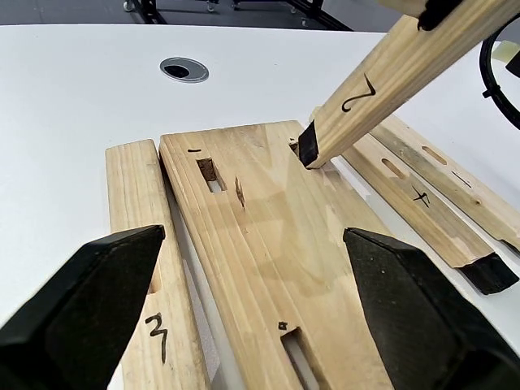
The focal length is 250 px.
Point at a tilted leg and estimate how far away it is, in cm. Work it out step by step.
Pixel: (391, 72)
Edges: (379, 41), (418, 91)
Size in the image = √((418 - 379)² + (91 - 41)²) = 63 px
Physical size ≈ 4.1 cm
Depth = focal length × physical size / size in the image = 250 × 4.1 / 63 = 16.3 cm
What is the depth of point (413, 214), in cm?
22.8
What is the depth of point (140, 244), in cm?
8.1
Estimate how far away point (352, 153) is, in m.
0.260
